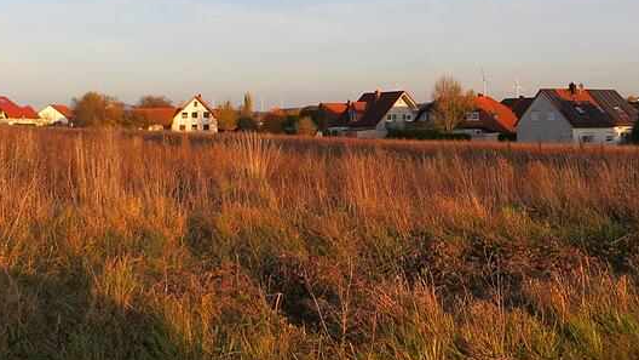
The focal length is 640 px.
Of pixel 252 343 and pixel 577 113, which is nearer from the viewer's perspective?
pixel 252 343

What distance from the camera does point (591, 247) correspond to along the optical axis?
7750mm

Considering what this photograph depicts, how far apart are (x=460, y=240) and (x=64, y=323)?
464 centimetres

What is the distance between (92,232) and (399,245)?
341 cm

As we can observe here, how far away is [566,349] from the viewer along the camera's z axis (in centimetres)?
472

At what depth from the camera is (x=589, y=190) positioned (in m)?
10.6

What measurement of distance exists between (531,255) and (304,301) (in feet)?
9.30

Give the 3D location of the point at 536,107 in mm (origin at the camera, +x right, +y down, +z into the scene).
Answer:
(23188, -7732, 67276)

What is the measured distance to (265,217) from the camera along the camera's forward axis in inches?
335

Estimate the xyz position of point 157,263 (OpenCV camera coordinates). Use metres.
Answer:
(-1.58, 0.81, 6.46)

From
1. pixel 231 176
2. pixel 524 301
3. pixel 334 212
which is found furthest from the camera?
pixel 231 176

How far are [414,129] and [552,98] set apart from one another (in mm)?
15336

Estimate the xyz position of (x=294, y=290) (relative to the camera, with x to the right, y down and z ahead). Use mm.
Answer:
(-229, 1036, 6159)

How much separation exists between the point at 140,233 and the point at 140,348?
3002 millimetres

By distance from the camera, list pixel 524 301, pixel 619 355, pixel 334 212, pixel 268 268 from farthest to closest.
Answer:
pixel 334 212 → pixel 268 268 → pixel 524 301 → pixel 619 355

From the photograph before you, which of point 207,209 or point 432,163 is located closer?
point 207,209

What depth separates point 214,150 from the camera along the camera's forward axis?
1953 centimetres

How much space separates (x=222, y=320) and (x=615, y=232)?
225 inches

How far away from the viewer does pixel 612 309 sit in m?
5.25

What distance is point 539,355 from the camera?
463cm

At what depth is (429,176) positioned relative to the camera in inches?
509

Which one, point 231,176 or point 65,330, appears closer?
point 65,330

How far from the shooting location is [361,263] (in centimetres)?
692
